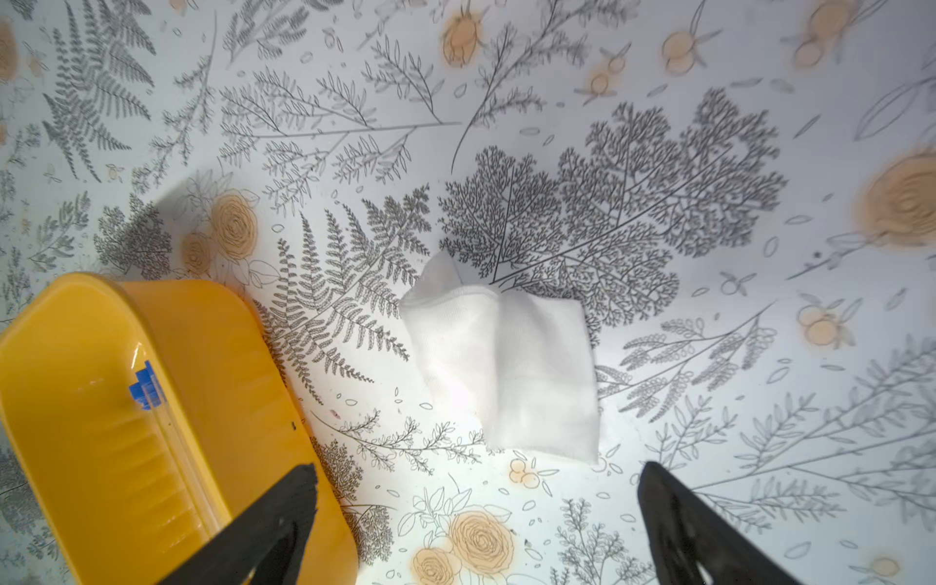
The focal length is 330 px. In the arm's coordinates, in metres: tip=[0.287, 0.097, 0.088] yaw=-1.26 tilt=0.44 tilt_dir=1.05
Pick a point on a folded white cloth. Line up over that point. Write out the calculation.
Folded white cloth: at (501, 369)
Spot straight below the gripper: (519, 380)
Gap right in the picture: about -0.010 m
Gap up in the picture: about 0.003 m
Picture right, in the arm's axes = (cos(yaw), sin(yaw)) = (cos(-1.26), sin(-1.26)) = (0.306, -0.952)
Picture up, in the arm's axes = (-sin(yaw), cos(yaw)) = (0.952, 0.306)
Move = gap right * picture right + gap up * picture up = -0.010 * (0.306, -0.952) + 0.003 * (0.952, 0.306) = (0.000, 0.010) m
New position = tip + move = (0.287, 0.097) + (0.000, 0.010) = (0.287, 0.107) m
Length of the move = sqrt(0.000^2 + 0.010^2) = 0.010 m
Lined up already (within 0.02 m)? 0.010 < 0.02, so yes
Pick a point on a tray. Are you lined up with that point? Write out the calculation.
Tray: at (213, 355)
Spot straight below the gripper: (519, 380)
Gap right in the picture: about -0.155 m
Gap up in the picture: about 0.009 m
Picture right, in the arm's axes = (cos(yaw), sin(yaw)) = (cos(-1.26), sin(-1.26)) = (0.306, -0.952)
Picture up, in the arm's axes = (-sin(yaw), cos(yaw)) = (0.952, 0.306)
Move = gap right * picture right + gap up * picture up = -0.155 * (0.306, -0.952) + 0.009 * (0.952, 0.306) = (-0.039, 0.150) m
New position = tip + move = (0.287, 0.097) + (-0.039, 0.150) = (0.248, 0.247) m
Length of the move = sqrt((-0.039)^2 + 0.150^2) = 0.155 m
Lined up (within 0.02 m)? 0.155 >= 0.02, so no
